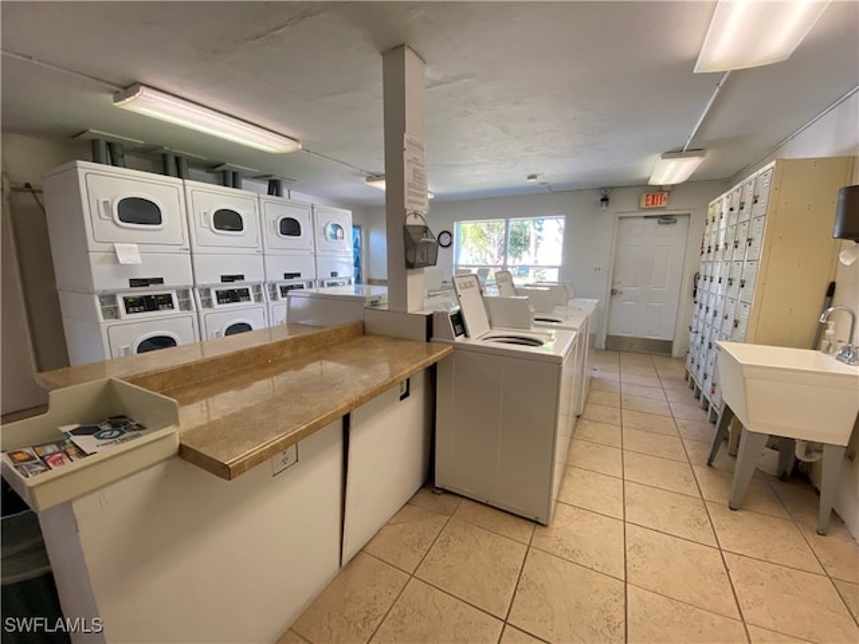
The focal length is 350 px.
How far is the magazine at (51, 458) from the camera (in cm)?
84.2
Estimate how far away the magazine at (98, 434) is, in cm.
95.8
